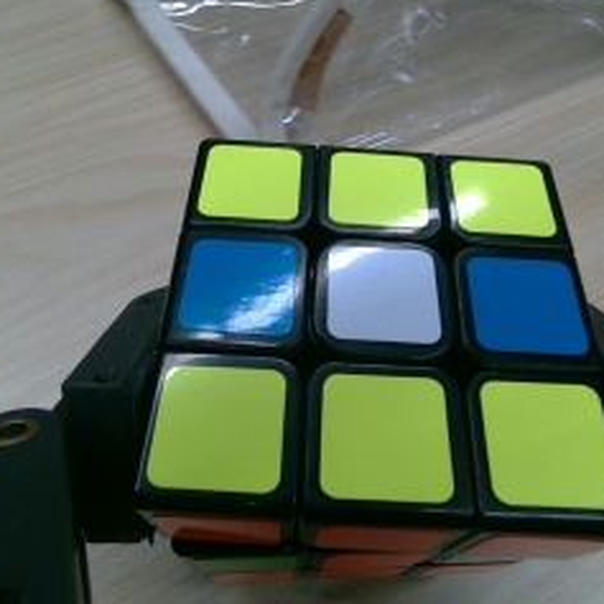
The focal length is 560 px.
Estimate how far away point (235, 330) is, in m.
0.066
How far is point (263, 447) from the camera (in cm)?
5.9
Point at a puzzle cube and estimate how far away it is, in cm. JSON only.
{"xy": [383, 439], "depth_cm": 6.0}
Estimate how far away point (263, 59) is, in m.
0.212
